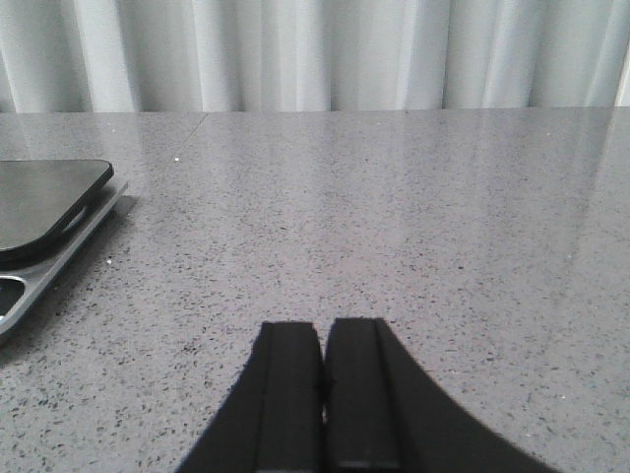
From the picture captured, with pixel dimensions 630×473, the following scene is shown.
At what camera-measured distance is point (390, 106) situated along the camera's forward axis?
67.9cm

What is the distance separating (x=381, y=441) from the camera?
0.074 m

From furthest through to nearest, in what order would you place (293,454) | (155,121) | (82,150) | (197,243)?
(155,121), (82,150), (197,243), (293,454)

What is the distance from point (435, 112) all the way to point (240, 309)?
1.572ft

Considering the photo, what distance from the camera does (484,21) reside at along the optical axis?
25.07 inches

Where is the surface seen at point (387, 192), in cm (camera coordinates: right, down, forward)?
(6.4, -2.7, 40.9)

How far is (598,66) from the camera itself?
2.153 feet

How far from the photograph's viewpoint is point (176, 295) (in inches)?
10.97

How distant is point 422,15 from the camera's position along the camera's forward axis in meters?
0.620

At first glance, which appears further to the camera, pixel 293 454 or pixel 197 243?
pixel 197 243

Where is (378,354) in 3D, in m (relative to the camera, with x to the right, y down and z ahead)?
(0.013, 0.025, 0.095)

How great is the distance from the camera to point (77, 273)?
30.1 centimetres

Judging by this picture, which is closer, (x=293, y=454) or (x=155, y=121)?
(x=293, y=454)

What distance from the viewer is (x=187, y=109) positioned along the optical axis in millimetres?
691

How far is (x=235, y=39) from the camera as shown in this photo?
2.126 ft

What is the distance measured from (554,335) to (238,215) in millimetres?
228

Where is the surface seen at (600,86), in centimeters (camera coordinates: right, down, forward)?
(39.4, -18.9, 66.6)

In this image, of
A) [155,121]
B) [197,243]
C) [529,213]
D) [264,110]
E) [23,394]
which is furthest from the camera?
[264,110]

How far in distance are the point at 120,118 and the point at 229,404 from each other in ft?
2.066

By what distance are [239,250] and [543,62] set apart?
1.815ft

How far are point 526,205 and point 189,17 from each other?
48.6 cm

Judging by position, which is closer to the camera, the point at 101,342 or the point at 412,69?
the point at 101,342

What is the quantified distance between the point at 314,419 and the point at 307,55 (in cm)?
61.9
